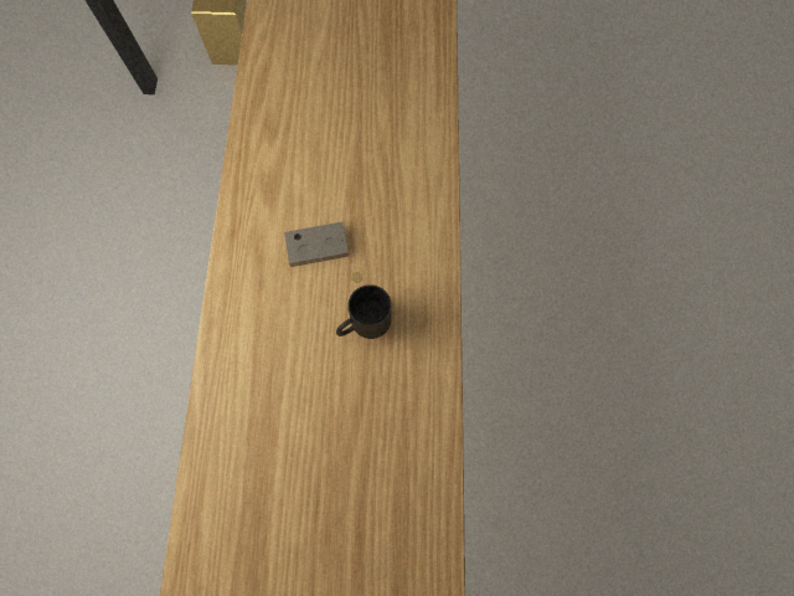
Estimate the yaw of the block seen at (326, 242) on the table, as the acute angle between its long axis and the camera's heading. 76 degrees
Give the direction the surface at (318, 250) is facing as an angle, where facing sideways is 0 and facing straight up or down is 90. 90 degrees
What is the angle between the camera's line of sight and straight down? 19 degrees
